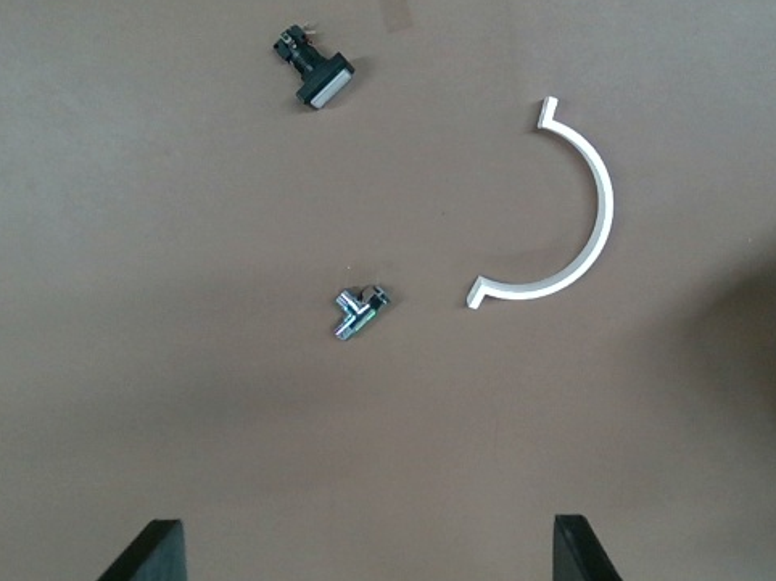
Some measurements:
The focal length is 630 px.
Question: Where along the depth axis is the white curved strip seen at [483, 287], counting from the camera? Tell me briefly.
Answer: Depth: 0.563 m.

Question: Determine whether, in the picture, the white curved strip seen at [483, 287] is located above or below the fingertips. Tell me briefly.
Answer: In the picture, the white curved strip seen at [483, 287] is above the fingertips.

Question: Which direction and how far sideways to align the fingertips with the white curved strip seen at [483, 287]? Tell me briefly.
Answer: I'd say 0.074 m to the right.

